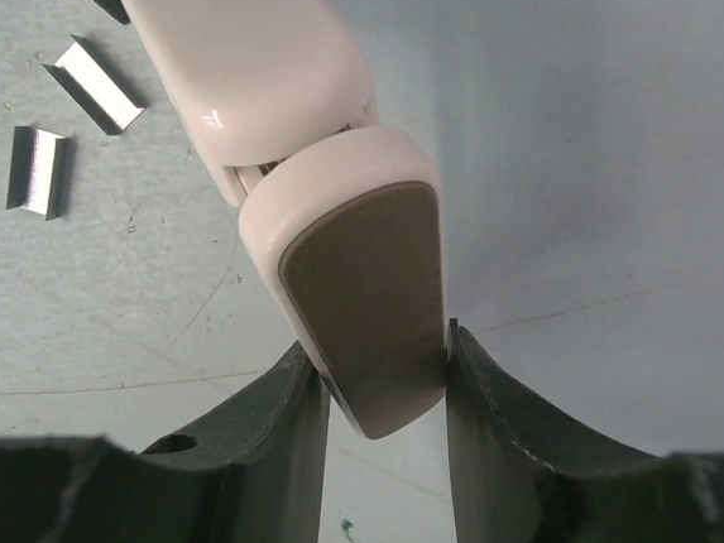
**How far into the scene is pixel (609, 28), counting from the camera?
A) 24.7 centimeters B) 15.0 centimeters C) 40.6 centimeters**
B) 15.0 centimeters

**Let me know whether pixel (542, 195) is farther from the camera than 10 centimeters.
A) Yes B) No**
A) Yes

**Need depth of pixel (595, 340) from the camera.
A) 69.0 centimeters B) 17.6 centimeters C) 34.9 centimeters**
B) 17.6 centimeters

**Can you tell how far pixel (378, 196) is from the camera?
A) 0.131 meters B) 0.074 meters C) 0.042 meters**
B) 0.074 meters

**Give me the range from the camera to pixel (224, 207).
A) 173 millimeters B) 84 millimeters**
A) 173 millimeters

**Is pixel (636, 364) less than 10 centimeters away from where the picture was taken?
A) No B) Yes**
A) No

